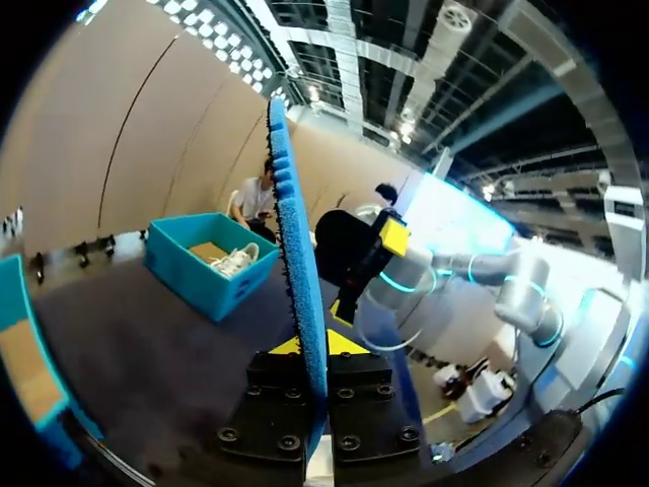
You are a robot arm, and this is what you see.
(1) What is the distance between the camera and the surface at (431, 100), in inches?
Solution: The surface at (431, 100) sits about 161.2in away.
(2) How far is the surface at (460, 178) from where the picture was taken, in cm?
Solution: That's 554.8cm.
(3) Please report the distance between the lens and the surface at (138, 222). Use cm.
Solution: 150.0cm or so.
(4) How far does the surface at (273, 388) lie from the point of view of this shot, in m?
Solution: Maybe 0.069m.
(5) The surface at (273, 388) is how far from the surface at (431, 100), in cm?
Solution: About 632.1cm.
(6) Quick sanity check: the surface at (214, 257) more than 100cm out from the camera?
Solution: No
